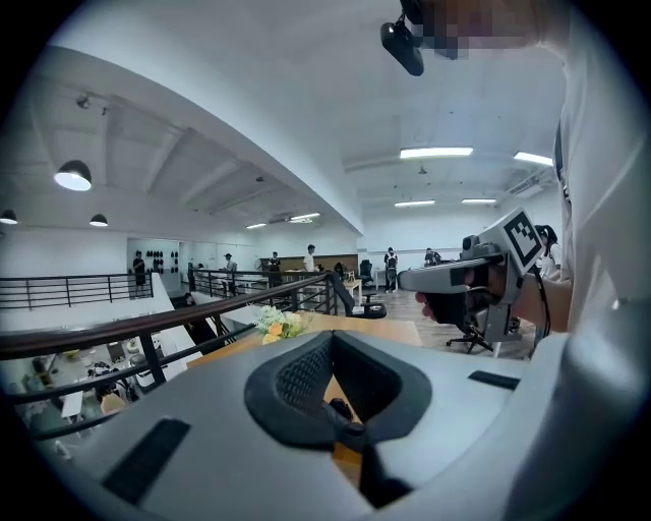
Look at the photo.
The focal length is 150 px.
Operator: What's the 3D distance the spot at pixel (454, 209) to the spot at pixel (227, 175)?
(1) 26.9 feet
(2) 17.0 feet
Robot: 1
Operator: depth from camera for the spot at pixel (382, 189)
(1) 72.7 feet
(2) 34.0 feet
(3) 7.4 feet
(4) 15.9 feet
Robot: 4
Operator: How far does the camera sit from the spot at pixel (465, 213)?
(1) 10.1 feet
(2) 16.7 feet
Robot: 2
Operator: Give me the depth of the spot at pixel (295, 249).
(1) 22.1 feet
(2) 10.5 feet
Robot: 1
